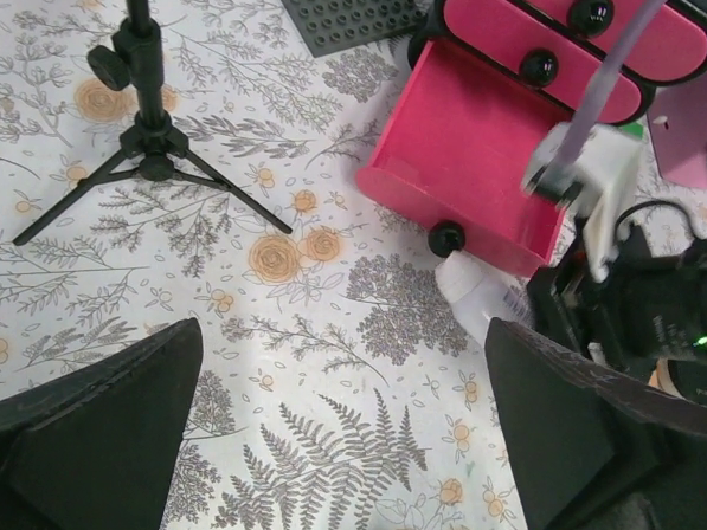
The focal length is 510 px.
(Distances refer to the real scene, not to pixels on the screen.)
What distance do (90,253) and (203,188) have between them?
0.094 metres

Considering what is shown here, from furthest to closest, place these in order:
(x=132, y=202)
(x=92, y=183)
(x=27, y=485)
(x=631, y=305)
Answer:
(x=132, y=202) > (x=92, y=183) > (x=631, y=305) > (x=27, y=485)

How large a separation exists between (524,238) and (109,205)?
0.344 m

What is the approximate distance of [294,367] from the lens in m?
0.375

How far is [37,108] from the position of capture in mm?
377

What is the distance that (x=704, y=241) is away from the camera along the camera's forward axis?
25.6cm

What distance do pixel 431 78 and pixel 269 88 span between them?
153 mm

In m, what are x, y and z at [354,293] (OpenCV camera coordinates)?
(0.001, 0.023, 0.406)

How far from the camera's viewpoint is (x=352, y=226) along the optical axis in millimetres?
423

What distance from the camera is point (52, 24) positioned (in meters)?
0.400

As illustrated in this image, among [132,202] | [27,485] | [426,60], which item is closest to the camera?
[27,485]

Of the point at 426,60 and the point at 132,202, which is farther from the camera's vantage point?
the point at 426,60

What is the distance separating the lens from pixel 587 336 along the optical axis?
0.928 feet

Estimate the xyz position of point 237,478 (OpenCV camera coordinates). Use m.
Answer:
(-0.078, 0.144, 0.341)

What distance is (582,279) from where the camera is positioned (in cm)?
27.1

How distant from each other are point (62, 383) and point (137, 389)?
15 mm

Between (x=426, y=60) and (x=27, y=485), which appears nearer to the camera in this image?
(x=27, y=485)

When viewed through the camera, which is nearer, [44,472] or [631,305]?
[44,472]

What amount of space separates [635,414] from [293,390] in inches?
12.30

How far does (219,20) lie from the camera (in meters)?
0.446

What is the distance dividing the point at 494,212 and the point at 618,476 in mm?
398

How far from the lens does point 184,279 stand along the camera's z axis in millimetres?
371

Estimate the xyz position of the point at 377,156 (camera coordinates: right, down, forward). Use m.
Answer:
(0.018, -0.084, 0.397)
